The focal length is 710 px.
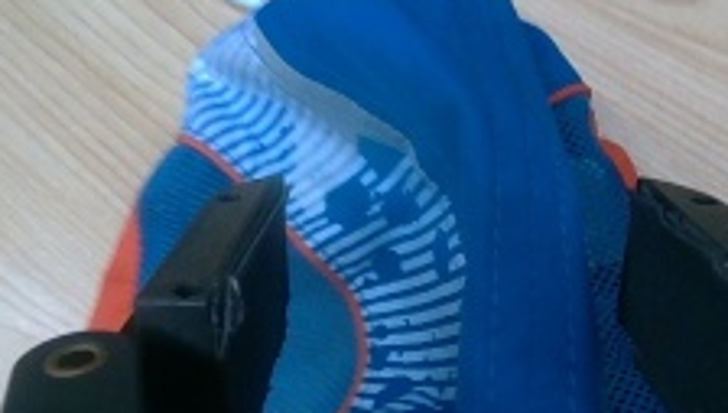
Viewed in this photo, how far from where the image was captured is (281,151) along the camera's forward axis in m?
0.163

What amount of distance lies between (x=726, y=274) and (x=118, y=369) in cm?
6.3

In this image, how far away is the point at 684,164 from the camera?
0.678 feet

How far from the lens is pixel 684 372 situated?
0.083 meters

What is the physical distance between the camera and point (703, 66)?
217 mm

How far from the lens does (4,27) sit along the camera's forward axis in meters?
0.260

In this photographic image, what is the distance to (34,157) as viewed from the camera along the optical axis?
0.780 ft

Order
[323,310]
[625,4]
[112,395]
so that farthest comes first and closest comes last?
[625,4] → [323,310] → [112,395]

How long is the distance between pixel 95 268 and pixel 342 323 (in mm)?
107

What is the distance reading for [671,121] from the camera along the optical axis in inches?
8.35

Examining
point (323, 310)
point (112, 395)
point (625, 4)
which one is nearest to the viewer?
point (112, 395)

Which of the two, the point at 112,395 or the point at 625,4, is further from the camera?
the point at 625,4

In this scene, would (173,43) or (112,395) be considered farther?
(173,43)

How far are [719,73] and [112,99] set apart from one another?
0.198 metres

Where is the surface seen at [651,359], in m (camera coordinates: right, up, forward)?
(0.038, -0.020, 0.091)

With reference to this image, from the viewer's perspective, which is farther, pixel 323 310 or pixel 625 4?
pixel 625 4

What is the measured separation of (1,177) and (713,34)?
236 millimetres

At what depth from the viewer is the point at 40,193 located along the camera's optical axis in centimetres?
23.2

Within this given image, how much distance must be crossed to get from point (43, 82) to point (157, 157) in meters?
0.055

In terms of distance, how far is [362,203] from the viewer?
0.157 metres

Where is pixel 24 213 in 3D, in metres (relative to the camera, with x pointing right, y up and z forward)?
(-0.110, -0.002, 0.231)

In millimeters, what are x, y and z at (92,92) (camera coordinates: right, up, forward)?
(-93, 39, 244)

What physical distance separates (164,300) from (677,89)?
0.192 m
